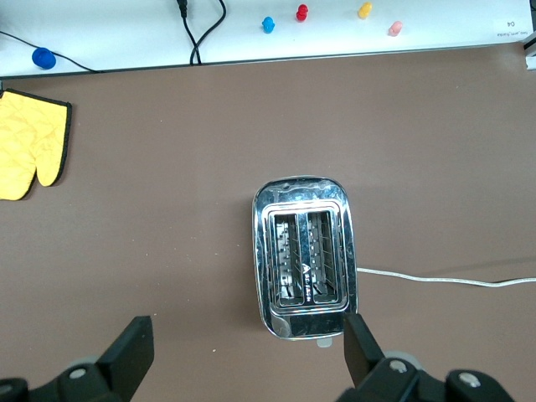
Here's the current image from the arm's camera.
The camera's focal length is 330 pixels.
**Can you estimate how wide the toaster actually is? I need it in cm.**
15.4 centimetres

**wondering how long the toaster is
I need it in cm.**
24.5 centimetres

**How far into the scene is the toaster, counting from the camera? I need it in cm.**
49.2 centimetres

